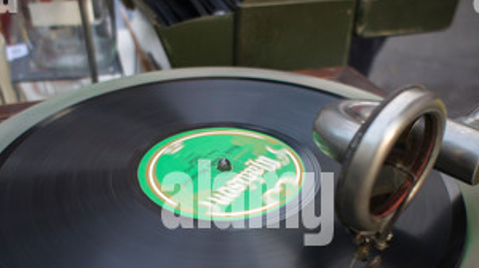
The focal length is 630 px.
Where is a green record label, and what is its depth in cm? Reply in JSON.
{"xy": [221, 173], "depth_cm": 37.0}
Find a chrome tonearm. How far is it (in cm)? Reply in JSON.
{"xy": [436, 139], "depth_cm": 27.6}
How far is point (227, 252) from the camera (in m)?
0.311
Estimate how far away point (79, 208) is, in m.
0.331
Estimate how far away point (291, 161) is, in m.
0.384
